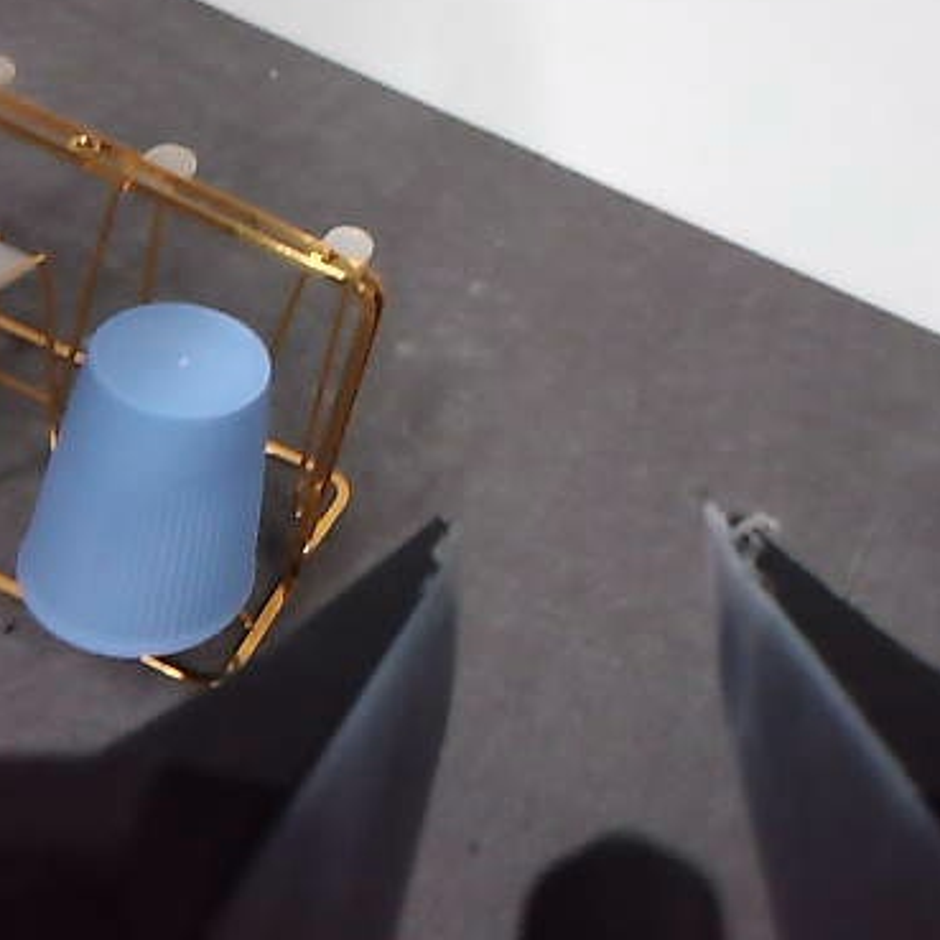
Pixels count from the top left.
**Question:** I'm curious how long the racked cup is. [cm]
**Answer:** 13

**Question:** Quick check: width of the racked cup (cm)?
**Answer:** 7

**Question:** At what distance from the camera does the racked cup appear (cm)?
**Answer:** 36

